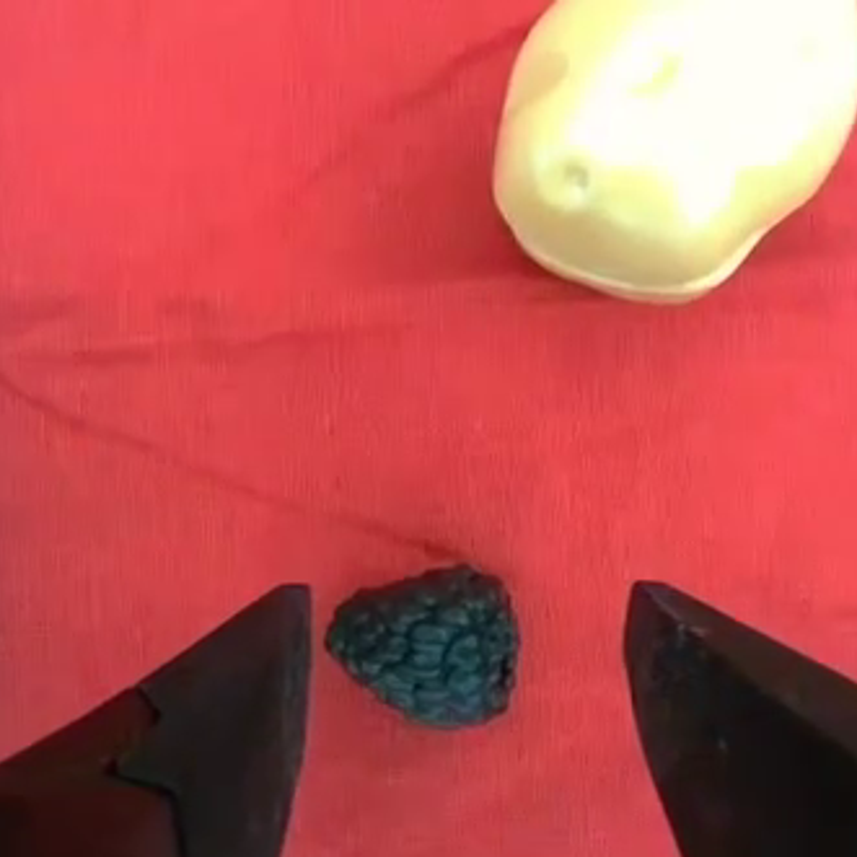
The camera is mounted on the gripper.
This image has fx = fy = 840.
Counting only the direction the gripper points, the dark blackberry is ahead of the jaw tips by 0.2in.
